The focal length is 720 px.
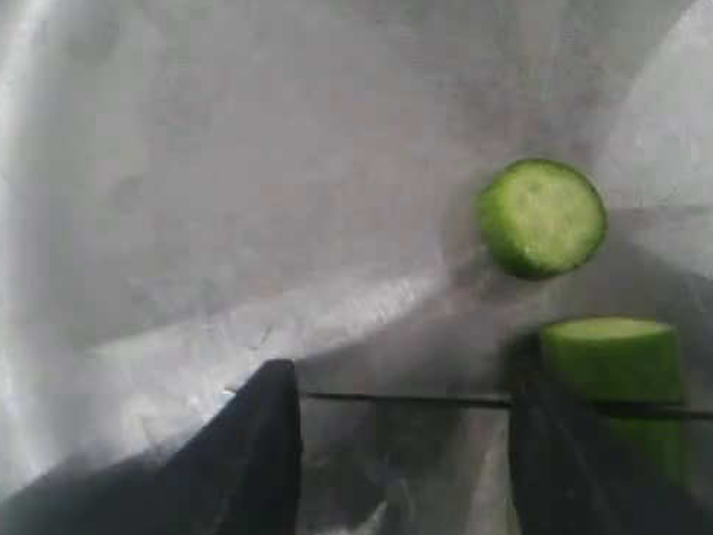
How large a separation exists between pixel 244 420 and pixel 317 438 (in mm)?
40

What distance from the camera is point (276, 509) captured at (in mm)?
102

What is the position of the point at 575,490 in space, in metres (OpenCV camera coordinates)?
(0.025, 0.026, 0.084)

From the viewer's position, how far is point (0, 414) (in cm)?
13.0

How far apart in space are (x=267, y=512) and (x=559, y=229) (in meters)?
0.075

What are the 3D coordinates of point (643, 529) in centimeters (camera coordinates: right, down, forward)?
(2.8, 2.6, 7.1)

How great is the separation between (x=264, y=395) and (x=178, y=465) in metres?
0.019

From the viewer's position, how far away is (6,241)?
137mm

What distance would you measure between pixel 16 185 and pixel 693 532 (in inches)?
4.90

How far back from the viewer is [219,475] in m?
0.084

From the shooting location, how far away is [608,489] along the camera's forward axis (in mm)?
79

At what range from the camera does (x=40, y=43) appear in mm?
148

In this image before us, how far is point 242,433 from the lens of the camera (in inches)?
3.68

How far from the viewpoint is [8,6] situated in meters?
0.148

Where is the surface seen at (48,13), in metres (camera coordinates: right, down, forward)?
(-0.062, -0.052, 0.148)

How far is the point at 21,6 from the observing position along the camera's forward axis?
14.7 cm

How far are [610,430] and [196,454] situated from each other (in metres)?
0.052
